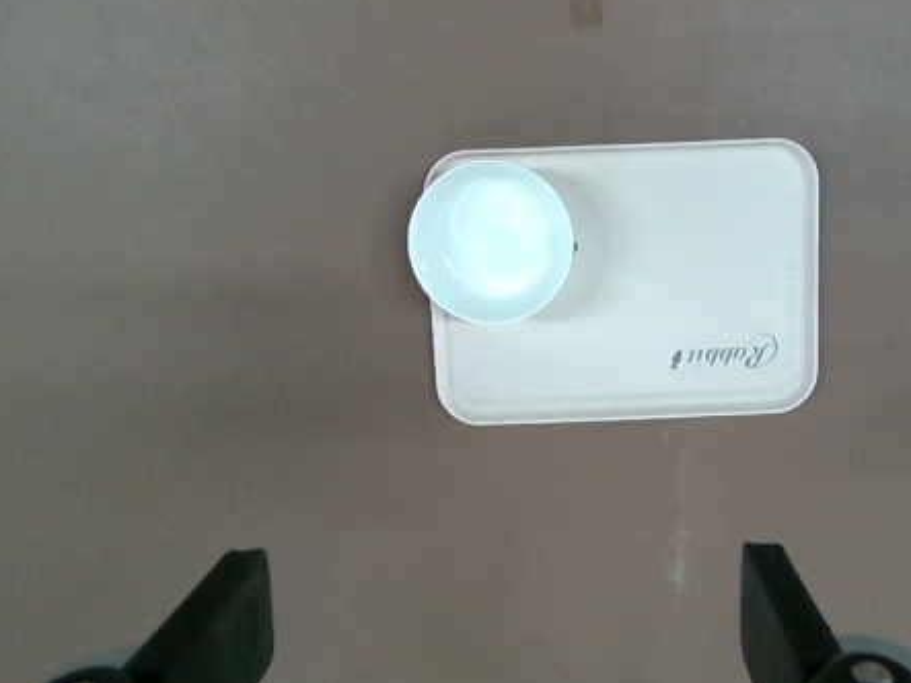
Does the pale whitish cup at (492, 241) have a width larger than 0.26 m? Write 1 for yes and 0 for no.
0
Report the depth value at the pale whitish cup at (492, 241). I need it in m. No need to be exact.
0.61
